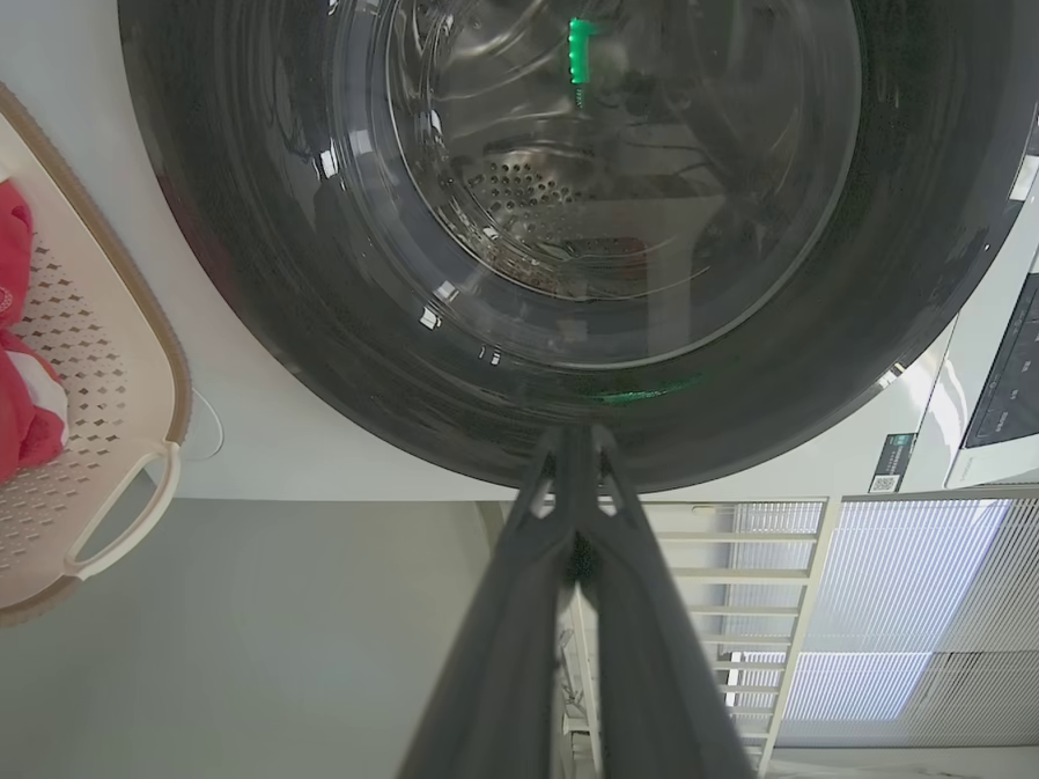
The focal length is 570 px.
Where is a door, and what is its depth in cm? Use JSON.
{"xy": [944, 236], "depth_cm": 30.9}
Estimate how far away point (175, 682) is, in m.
0.564
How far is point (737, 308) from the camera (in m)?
0.371
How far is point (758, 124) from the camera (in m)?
0.333
